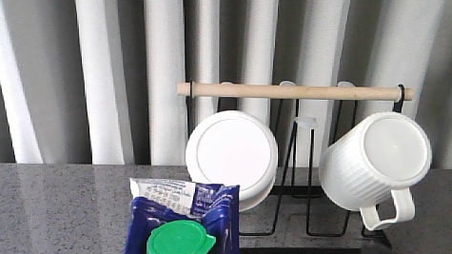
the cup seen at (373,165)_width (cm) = 11.1
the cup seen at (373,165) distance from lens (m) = 0.424
